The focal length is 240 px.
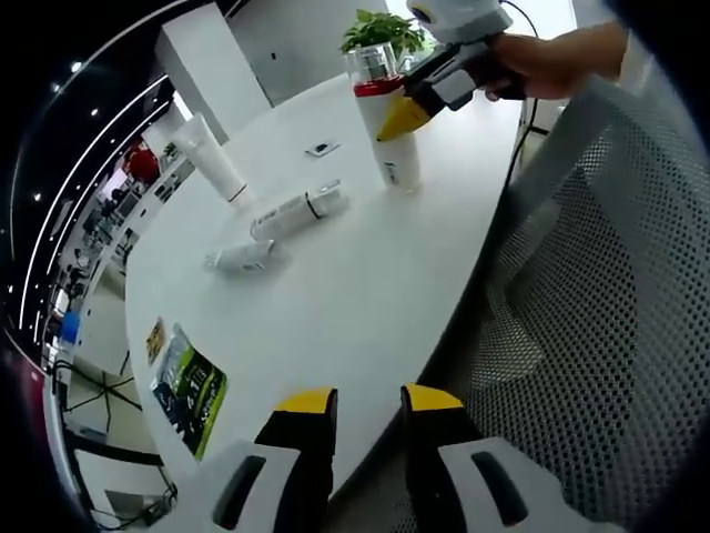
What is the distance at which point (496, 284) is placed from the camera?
6.89 inches

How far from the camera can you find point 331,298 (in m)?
0.203

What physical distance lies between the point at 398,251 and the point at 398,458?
16.9 centimetres

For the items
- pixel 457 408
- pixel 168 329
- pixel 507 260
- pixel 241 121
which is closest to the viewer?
pixel 457 408

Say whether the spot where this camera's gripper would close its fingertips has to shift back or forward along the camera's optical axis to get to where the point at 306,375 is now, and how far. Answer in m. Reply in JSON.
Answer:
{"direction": "forward", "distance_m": 0.047}

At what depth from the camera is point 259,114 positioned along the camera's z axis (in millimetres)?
2062

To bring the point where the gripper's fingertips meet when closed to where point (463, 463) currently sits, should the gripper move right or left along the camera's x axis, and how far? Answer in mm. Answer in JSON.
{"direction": "right", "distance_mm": 32}

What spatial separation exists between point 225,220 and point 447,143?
381mm

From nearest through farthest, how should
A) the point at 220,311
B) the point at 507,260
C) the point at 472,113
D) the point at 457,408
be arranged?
the point at 457,408 < the point at 507,260 < the point at 220,311 < the point at 472,113

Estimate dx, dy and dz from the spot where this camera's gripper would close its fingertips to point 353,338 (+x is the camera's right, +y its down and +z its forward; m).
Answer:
(-0.007, -0.006, 0.054)

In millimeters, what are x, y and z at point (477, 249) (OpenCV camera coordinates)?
(97, -27, 187)

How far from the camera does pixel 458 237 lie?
198mm

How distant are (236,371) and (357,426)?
0.423 feet

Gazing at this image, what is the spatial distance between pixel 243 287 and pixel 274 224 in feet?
0.263

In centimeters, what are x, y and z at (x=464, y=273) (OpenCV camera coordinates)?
(8.0, -0.6, 17.9)

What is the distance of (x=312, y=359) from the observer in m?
0.178

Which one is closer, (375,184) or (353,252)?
(353,252)

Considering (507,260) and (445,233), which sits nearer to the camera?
(507,260)

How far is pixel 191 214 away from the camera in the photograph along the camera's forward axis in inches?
17.53

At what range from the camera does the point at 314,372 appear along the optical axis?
171 millimetres

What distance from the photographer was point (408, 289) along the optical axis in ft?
0.611

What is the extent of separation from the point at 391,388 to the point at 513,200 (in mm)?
210

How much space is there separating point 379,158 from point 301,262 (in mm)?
134

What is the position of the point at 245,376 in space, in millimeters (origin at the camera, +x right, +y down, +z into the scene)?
(-112, 89, 184)

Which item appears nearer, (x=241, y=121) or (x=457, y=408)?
(x=457, y=408)

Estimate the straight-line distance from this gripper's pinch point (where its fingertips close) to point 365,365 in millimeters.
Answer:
42

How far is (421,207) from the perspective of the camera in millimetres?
230
